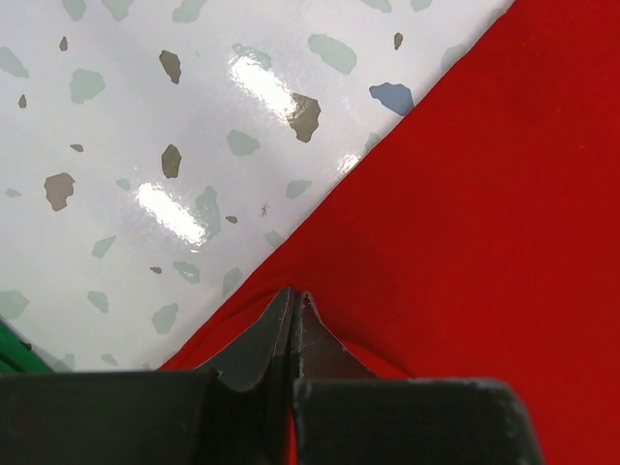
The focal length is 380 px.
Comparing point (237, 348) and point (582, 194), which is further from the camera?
point (582, 194)

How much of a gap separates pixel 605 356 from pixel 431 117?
144mm

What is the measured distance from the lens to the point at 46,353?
0.177m

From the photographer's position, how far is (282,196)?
164 millimetres

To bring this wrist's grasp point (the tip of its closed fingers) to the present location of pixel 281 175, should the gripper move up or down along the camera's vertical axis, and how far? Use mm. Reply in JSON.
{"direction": "up", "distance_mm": 50}

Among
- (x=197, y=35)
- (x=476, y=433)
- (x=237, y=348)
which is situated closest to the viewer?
(x=476, y=433)

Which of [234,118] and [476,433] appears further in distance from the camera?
[234,118]

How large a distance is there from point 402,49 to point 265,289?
0.379 feet

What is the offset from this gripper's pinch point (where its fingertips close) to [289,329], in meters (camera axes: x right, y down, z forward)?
(0.001, 0.001, -0.047)

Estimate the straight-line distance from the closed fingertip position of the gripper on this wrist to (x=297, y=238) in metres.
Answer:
0.029

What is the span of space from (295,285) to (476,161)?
3.71 inches

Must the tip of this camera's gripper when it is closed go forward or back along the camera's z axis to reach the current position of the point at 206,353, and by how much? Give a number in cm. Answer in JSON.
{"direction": "forward", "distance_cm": 2.6}

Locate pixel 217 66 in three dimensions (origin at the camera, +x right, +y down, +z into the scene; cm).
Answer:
(-4.0, -6.8, 15.1)

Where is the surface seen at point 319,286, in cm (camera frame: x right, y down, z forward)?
(0.1, 2.3, 17.0)

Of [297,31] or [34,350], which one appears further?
[34,350]

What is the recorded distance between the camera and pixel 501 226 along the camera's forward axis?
16.6cm

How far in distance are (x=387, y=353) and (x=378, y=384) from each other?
154 mm

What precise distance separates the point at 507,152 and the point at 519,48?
4.1 cm

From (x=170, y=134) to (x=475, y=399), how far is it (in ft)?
0.510

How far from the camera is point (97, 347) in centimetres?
17.7

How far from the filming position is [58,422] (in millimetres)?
31

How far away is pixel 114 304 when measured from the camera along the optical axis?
17.2cm

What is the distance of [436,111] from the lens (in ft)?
0.507

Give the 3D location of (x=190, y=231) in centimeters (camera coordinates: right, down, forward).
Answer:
(-5.5, -0.2, 16.6)

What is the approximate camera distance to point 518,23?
14.8 cm

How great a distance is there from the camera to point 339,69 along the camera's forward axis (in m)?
0.153

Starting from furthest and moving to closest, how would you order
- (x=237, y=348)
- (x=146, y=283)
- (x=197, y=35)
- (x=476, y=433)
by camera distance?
(x=146, y=283)
(x=197, y=35)
(x=237, y=348)
(x=476, y=433)
